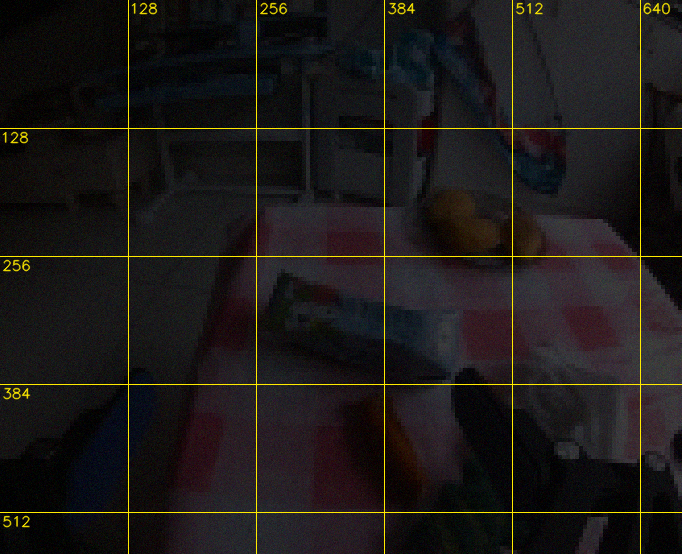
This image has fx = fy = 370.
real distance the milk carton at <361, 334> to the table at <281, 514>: 11.3 cm
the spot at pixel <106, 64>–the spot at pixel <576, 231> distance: 182.9 cm
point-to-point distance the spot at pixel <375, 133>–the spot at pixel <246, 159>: 63.7 cm
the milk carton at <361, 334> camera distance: 21.3 cm
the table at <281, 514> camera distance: 16.7 cm
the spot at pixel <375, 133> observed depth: 112.9 cm
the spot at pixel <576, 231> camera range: 41.6 cm
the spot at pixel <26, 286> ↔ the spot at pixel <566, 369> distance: 138.8 cm
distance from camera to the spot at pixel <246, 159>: 150.0 cm
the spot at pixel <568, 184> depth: 116.3 cm
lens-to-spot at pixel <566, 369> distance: 21.9 cm
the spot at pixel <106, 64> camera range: 122.6 cm
